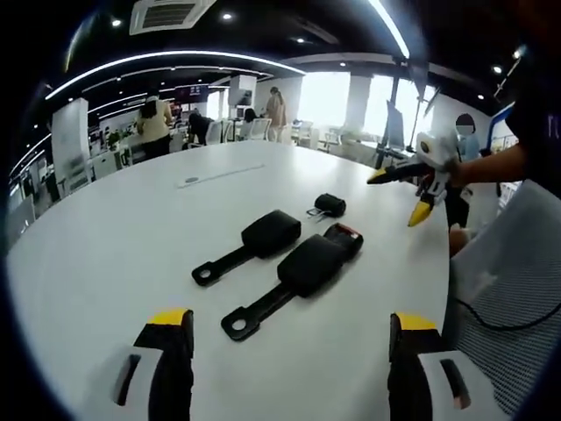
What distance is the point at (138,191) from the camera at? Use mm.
About 368 mm.
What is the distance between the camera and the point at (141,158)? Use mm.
The depth is 1556 mm.
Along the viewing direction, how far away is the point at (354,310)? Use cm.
About 17.6 cm from the camera.
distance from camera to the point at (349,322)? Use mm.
164 mm from the camera.
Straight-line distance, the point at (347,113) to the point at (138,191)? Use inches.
Estimated: 183.6 in.
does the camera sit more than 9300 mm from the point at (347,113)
no
